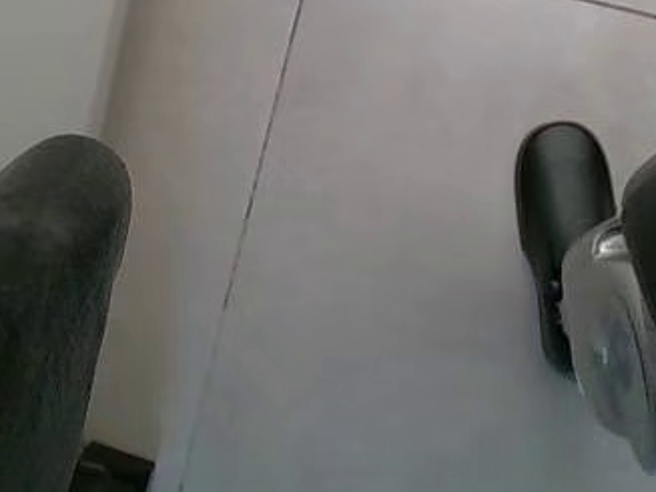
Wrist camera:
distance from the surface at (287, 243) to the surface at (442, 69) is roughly 18.4 cm
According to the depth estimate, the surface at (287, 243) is 66.1 cm from the camera.
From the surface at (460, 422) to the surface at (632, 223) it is 58.2 cm.
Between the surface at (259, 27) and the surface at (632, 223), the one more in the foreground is the surface at (632, 223).
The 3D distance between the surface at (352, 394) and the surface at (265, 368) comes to 7.3 cm.
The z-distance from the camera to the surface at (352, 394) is 67.4 cm.
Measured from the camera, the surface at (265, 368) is 68.1 cm away.
